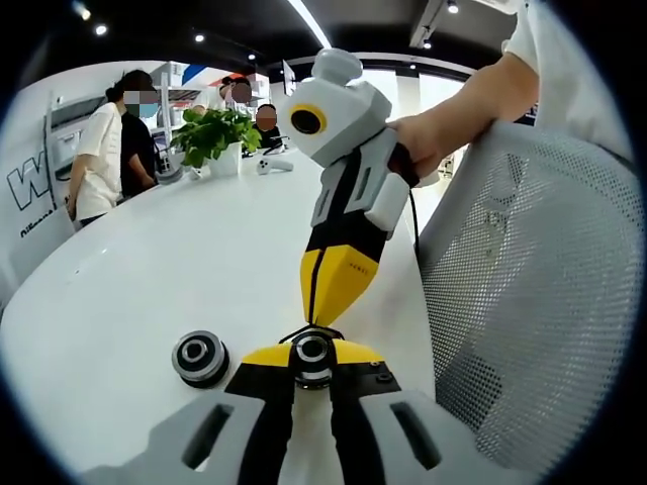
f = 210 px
Relative to the wheel located at column 200, row 357, the surface at column 219, row 260 is further back by thirteen centimetres.
The photo places the surface at column 418, row 359 at a depth of thirteen centimetres.
In this image, the depth of the surface at column 158, row 299 is roughly eighteen centimetres.
Looking through the camera, the surface at column 228, row 222 is about thirty-five centimetres away.
In the depth comparison of the surface at column 209, row 264 and the surface at column 333, row 264, the closer one is the surface at column 333, row 264.
